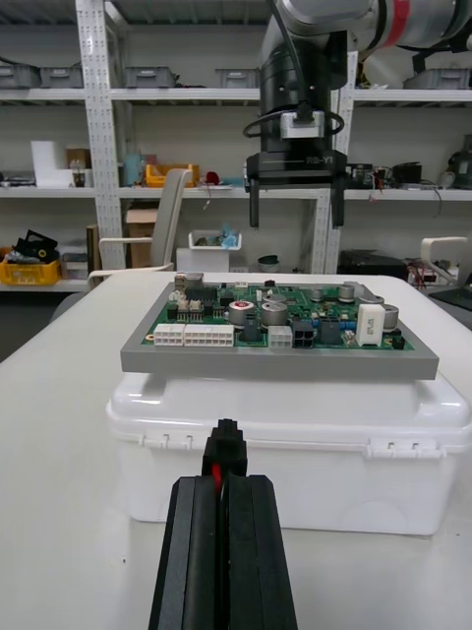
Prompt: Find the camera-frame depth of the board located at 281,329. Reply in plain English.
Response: It's roughly 0.8 ft from the lens.

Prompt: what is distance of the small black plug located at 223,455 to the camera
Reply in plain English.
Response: Somewhere near 0.4 ft.

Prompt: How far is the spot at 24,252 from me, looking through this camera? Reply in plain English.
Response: Depth: 8.8 ft.

